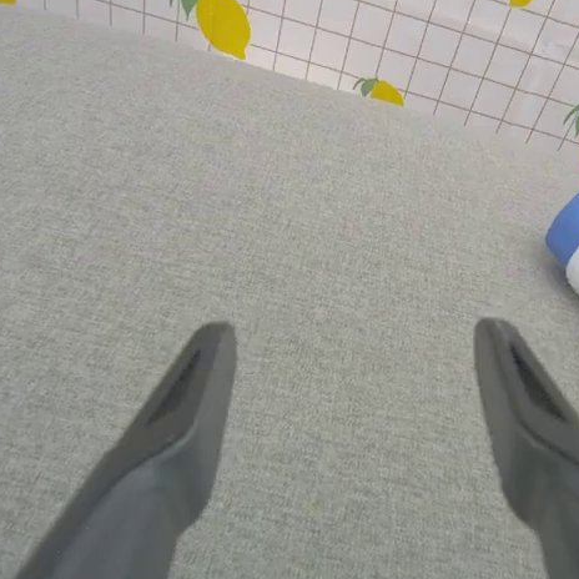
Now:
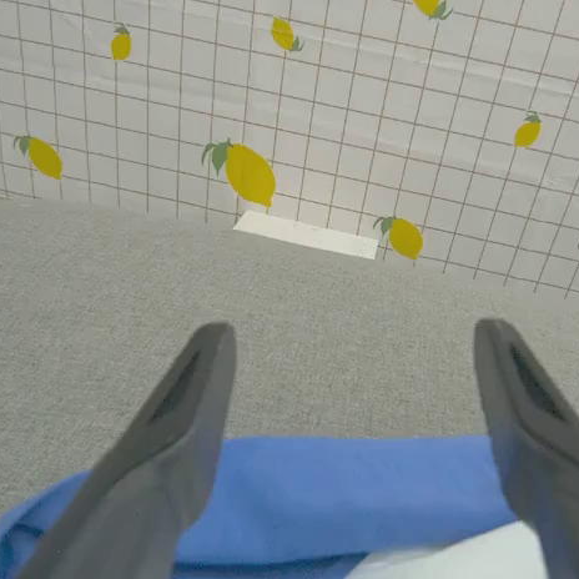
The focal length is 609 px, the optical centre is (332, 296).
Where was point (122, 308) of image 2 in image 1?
[75, 105]
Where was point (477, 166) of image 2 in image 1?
[467, 26]
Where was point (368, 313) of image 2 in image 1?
[346, 134]
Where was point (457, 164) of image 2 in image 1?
[446, 22]
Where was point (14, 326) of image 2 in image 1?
out of view
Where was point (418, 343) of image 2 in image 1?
[398, 165]
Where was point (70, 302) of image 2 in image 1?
[16, 95]
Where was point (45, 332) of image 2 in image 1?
out of view
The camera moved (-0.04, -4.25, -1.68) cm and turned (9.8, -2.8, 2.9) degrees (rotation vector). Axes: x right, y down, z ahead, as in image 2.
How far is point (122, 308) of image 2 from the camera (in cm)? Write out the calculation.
Same point in image 1: (75, 105)
Lens distortion: small
Corrected for the turn = (75, 105) rotated by (-9.8, 2.8, -2.9) degrees = (112, 229)
Shift in y = 229 - 308 = -79 px
Pixels from centre = 229 - 296 = -67 px
Depth = (focal length * move down - pixels from centre * move ahead) / shift = (609 * (-4.25) - (-67) * (-1.68)) / (-79) = (-2588.25 - 112.56) / (-79) = -2700.81 / (-79) = 34.2 cm
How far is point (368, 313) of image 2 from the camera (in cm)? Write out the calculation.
Same point in image 1: (346, 134)
Lens distortion: small
Corrected for the turn = (346, 134) rotated by (-9.8, 2.8, -2.9) degrees = (370, 240)
Shift in y = 240 - 313 = -73 px
Pixels from centre = 240 - 296 = -56 px
Depth = (focal length * move down - pixels from centre * move ahead) / shift = (609 * (-4.25) - (-56) * (-1.68)) / (-73) = (-2588.25 - 94.08) / (-73) = -2682.33 / (-73) = 36.7 cm
